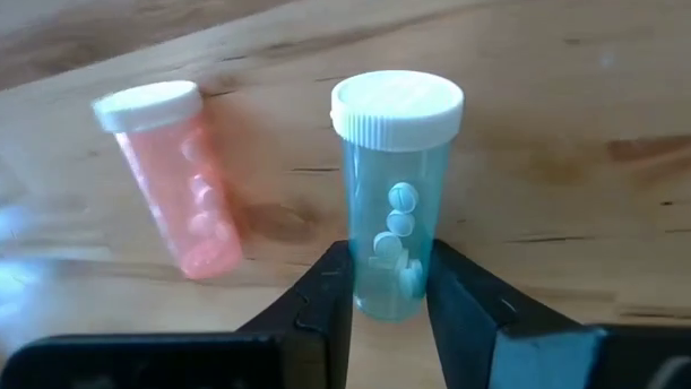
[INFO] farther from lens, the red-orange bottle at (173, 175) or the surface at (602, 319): red-orange bottle at (173, 175)
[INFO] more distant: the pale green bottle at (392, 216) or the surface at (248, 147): surface at (248, 147)
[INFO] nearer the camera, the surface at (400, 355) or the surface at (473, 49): surface at (473, 49)
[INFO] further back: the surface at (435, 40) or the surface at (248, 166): surface at (248, 166)
